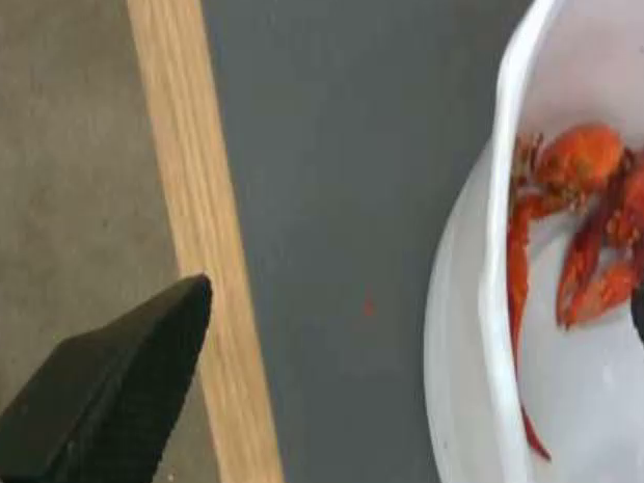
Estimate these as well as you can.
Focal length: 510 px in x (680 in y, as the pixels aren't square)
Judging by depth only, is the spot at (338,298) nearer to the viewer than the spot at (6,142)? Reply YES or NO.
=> YES
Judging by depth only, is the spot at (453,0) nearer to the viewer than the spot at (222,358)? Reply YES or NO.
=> NO
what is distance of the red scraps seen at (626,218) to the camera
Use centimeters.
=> 21.9
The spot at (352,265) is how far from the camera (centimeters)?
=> 21.4
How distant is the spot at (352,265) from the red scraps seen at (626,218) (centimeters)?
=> 12.8
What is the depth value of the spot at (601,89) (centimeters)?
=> 22.1
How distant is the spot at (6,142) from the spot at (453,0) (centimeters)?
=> 96.1
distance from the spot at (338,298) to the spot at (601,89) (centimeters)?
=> 14.1
